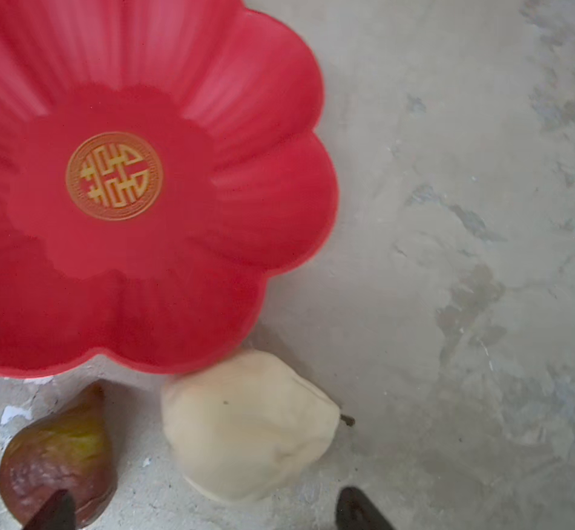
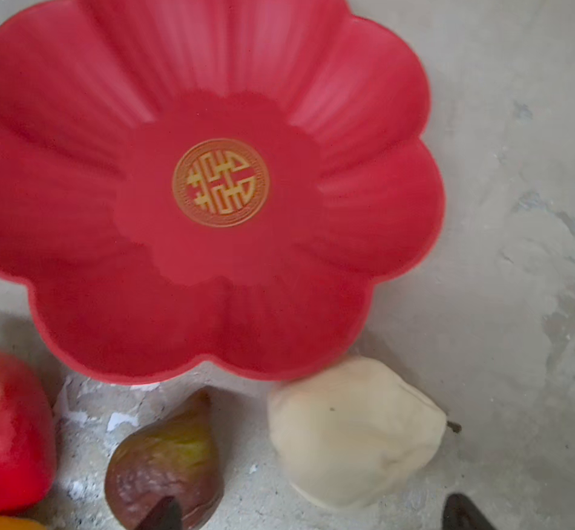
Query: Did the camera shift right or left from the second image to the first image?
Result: Right
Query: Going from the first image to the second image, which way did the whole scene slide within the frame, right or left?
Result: Right
